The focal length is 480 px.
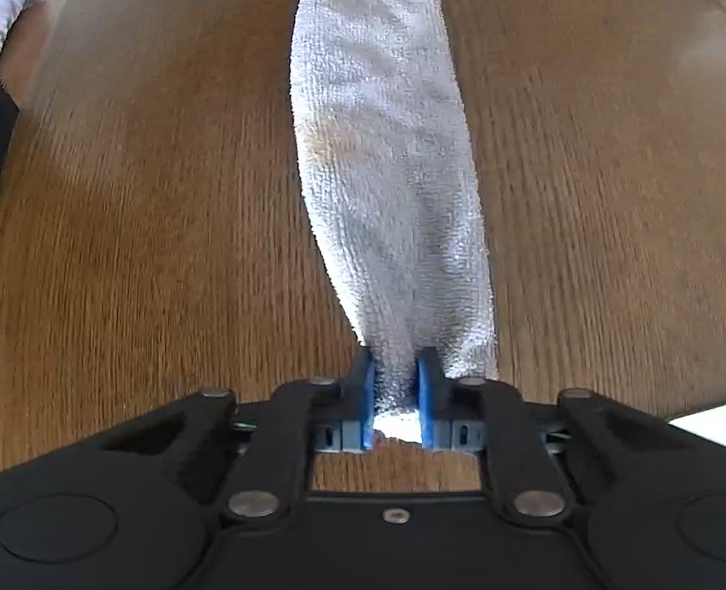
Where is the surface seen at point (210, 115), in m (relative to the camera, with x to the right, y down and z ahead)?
(-0.066, -0.075, 0.189)

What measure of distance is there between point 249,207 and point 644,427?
5.91 inches

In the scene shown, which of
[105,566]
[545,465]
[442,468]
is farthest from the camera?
[442,468]

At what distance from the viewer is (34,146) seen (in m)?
0.19

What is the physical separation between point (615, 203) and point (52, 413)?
0.801 ft

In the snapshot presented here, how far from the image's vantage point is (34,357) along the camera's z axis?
164mm

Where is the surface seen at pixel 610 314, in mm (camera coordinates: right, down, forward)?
(95, 9, 169)

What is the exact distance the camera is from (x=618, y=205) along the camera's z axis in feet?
0.59

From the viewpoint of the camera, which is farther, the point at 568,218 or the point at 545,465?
the point at 568,218

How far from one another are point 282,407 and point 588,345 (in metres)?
0.13

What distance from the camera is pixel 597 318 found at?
16.9cm

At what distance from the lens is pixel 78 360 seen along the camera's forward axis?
0.16m

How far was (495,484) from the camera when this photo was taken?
62mm

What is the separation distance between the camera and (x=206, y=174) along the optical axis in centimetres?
18.1

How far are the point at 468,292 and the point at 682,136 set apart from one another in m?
0.14

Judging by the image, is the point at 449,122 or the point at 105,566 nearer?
the point at 105,566

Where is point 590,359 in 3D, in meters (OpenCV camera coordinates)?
(0.084, 0.025, 0.166)

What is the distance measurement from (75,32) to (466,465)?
11.35 inches

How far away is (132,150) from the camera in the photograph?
185mm

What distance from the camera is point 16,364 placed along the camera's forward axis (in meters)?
0.16

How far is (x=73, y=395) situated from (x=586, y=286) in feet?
0.66

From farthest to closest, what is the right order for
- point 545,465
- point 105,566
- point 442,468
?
point 442,468
point 545,465
point 105,566
